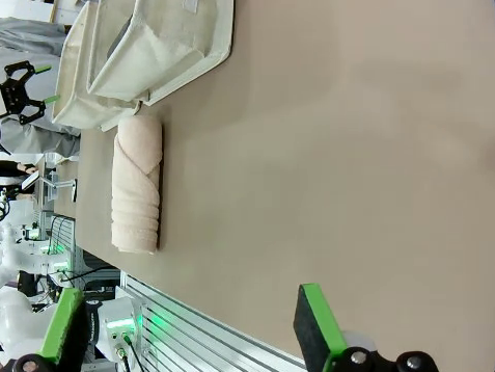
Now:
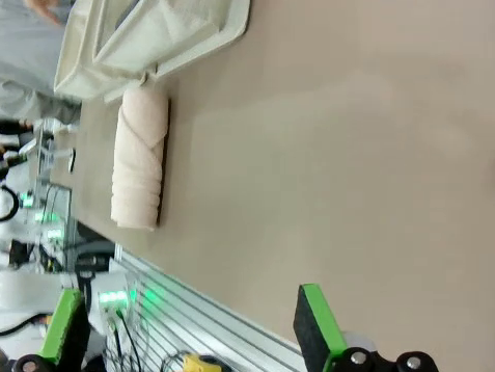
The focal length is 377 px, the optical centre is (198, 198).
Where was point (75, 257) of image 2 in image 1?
[82, 286]
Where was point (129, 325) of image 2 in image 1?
[137, 351]
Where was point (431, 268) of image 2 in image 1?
[419, 271]
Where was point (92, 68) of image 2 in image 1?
[87, 98]
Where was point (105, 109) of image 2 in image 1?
[102, 138]
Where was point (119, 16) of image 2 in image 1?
[111, 45]
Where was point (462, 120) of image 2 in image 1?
[439, 123]
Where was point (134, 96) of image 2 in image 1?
[129, 124]
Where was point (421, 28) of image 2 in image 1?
[395, 37]
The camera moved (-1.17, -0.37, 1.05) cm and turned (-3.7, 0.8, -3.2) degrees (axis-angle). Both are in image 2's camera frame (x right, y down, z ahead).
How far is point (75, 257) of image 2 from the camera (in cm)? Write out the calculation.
In image 1: (82, 286)
Lens distortion: too large to triangulate
Estimated depth ≈ 210.4 cm
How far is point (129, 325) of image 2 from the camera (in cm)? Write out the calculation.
In image 1: (137, 351)
Lens distortion: too large to triangulate
Estimated depth ≈ 100.6 cm
